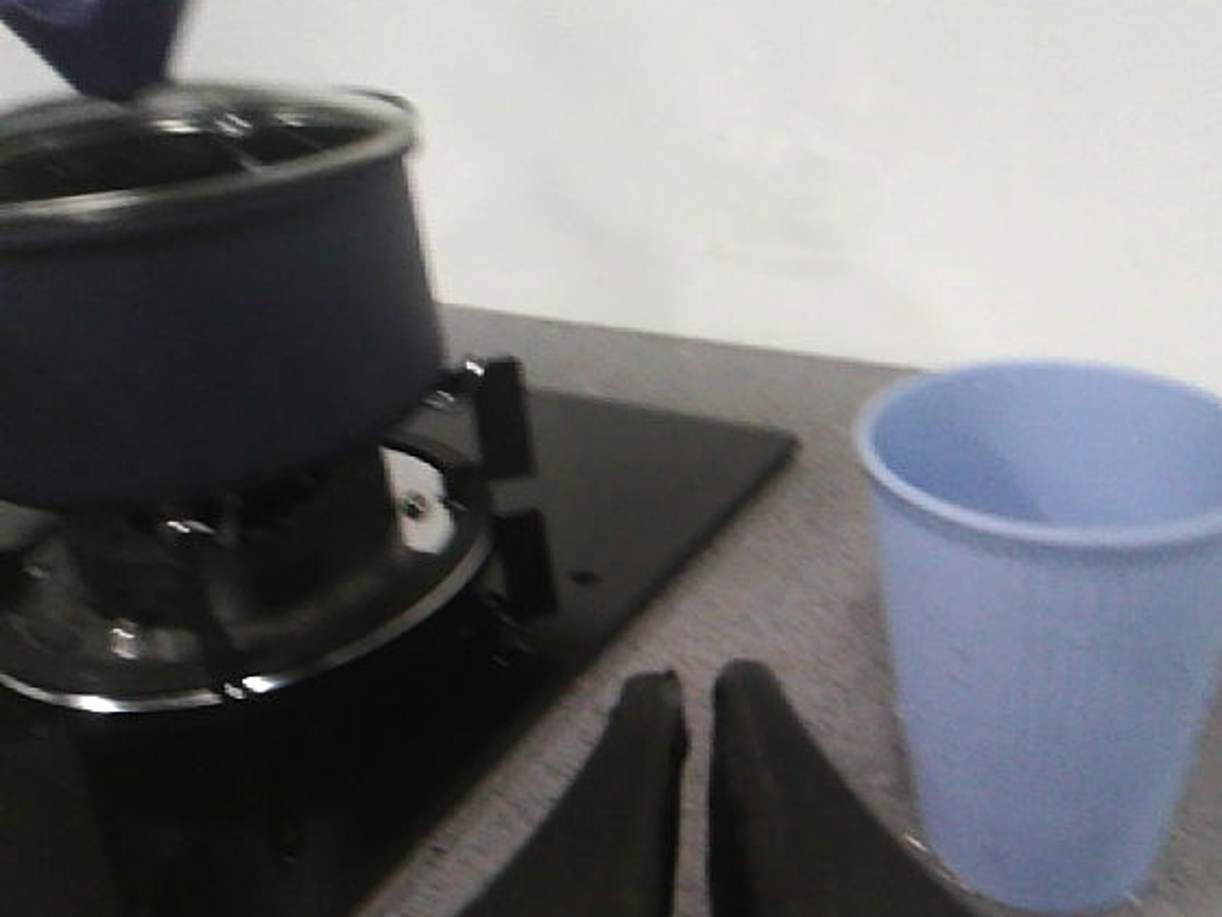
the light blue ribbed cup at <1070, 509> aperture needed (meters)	0.067
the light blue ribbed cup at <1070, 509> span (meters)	0.120
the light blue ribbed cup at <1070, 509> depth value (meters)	0.246
